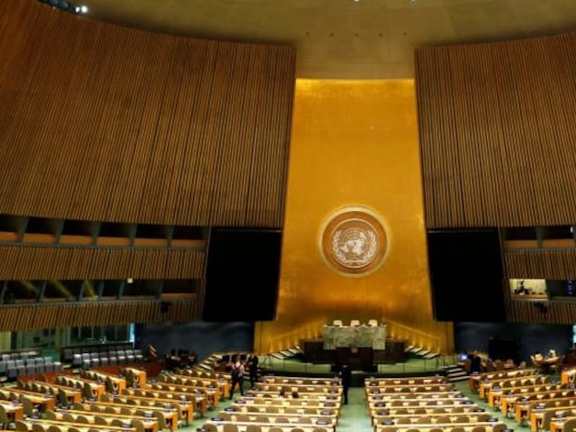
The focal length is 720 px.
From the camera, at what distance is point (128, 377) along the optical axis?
20.9 metres

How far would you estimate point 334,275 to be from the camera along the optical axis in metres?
28.3

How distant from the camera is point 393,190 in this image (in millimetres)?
28055

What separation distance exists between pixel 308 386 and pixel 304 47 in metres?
11.4

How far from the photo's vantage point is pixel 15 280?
70.7 ft

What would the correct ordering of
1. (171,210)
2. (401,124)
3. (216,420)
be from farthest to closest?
(401,124) → (171,210) → (216,420)

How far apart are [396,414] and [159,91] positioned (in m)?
12.6

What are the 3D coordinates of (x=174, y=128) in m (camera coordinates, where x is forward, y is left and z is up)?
(23.00, 3.47, 2.69)

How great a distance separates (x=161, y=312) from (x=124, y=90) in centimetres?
742

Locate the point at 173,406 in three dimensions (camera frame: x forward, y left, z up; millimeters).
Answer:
(16021, 2478, -4191)

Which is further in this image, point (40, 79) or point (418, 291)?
point (418, 291)

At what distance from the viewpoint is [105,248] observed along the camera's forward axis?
23332 mm

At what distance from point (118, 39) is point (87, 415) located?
1112 cm

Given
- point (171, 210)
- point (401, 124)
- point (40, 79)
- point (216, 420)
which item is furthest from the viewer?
point (401, 124)

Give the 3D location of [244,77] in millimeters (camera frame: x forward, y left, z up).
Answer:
(23241, 1334, 4368)

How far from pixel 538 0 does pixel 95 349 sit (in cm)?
1843

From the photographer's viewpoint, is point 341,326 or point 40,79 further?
point 341,326

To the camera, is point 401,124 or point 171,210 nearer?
point 171,210

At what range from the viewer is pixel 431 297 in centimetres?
2421

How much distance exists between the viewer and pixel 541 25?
21727 millimetres

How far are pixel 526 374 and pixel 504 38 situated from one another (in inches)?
417

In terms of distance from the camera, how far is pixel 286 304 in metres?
28.3

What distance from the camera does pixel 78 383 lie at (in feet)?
61.6
